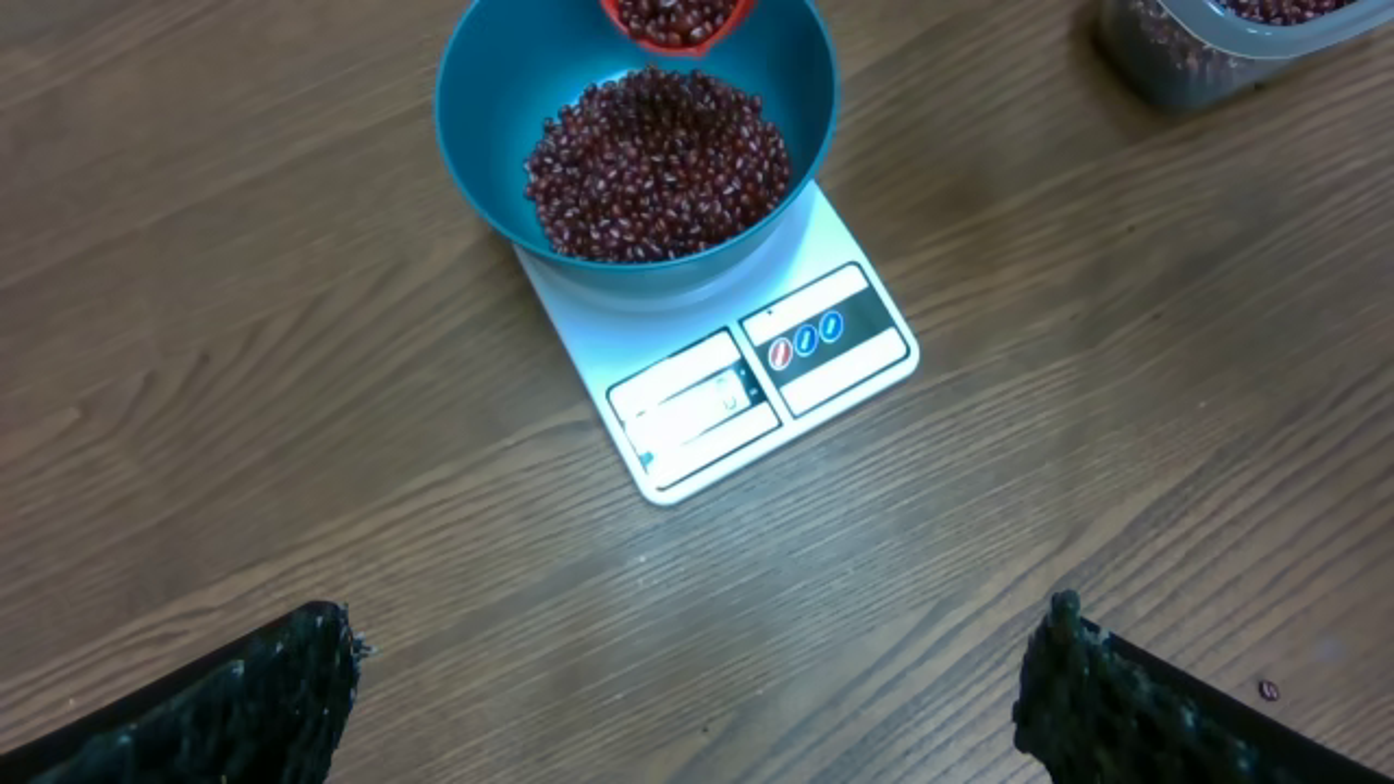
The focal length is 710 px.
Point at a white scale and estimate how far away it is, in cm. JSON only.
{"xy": [728, 360], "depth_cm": 34.4}
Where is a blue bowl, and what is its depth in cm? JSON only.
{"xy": [534, 46], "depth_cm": 33.4}
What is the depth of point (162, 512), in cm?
35.5
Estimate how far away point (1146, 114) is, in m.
0.398
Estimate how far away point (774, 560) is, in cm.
33.7
